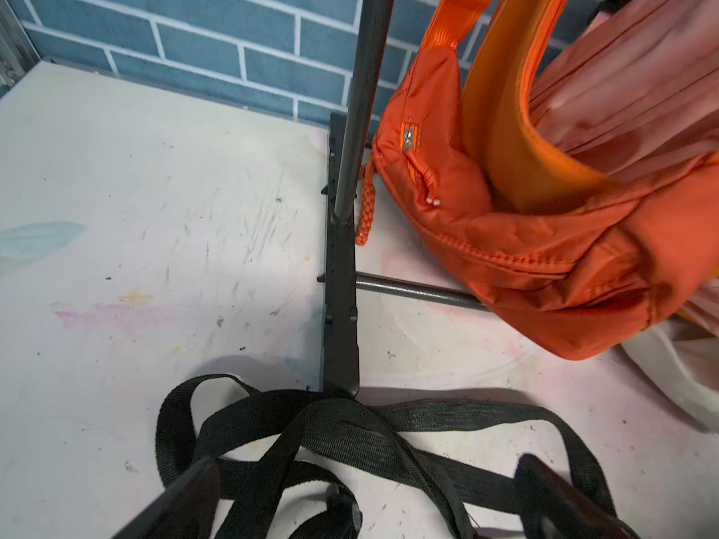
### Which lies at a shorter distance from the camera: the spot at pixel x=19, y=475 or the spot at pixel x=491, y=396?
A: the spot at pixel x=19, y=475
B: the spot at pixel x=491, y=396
A: the spot at pixel x=19, y=475

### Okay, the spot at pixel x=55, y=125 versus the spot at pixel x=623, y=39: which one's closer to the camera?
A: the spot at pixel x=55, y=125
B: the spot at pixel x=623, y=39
B: the spot at pixel x=623, y=39

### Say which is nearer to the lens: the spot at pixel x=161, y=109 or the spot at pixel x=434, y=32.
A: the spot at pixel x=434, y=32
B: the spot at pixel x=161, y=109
A: the spot at pixel x=434, y=32

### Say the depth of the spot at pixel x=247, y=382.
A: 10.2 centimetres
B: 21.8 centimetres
B: 21.8 centimetres

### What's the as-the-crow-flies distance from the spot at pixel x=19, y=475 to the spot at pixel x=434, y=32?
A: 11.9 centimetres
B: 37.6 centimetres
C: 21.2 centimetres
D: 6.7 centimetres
B: 37.6 centimetres

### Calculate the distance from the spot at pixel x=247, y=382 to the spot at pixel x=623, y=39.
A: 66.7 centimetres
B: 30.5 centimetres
B: 30.5 centimetres

